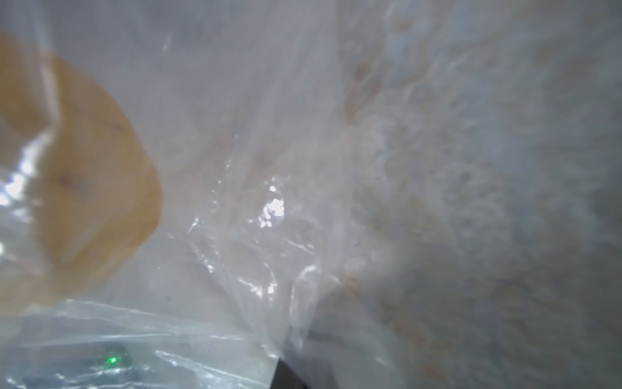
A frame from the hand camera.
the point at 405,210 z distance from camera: 0.065 m.
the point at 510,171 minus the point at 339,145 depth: -0.021 m.
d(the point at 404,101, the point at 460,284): 0.050 m.
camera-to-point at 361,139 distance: 0.068 m.
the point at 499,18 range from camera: 0.048 m.
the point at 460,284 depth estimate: 0.060 m.
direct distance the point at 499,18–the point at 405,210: 0.045 m.
